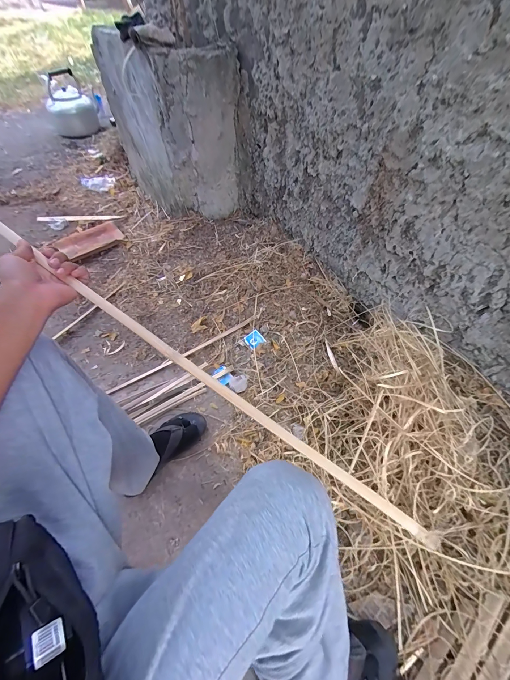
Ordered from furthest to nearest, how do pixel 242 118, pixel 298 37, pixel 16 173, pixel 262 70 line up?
pixel 16 173 > pixel 242 118 > pixel 262 70 > pixel 298 37

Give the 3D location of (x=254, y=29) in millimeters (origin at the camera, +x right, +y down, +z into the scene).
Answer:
(-2, -958, 880)

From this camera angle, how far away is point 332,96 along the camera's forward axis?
0.785 metres

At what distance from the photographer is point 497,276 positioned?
2.294 feet

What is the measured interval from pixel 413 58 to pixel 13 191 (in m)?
1.934

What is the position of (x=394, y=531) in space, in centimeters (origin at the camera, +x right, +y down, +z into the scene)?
(30.5, 42.0, 62.5)

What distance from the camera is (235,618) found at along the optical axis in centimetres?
28.6

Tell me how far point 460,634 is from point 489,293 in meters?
0.741

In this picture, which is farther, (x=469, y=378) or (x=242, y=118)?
(x=242, y=118)

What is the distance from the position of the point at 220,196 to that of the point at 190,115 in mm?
304

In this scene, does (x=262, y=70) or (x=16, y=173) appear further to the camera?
(x=16, y=173)

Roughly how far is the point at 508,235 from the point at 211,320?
0.856 metres

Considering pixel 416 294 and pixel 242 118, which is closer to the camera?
pixel 416 294

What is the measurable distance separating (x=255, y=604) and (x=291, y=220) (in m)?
1.153

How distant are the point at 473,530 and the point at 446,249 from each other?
68.3cm

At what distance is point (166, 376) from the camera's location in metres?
0.939

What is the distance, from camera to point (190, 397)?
89.3cm

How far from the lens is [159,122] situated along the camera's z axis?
3.510 ft

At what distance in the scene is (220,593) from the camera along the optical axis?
0.959 ft

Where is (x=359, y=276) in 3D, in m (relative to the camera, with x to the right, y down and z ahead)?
(0.377, -0.228, 1.027)

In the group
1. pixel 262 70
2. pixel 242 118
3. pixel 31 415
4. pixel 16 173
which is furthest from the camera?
pixel 16 173

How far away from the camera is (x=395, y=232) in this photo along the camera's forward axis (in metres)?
0.837

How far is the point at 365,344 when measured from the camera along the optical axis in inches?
33.80
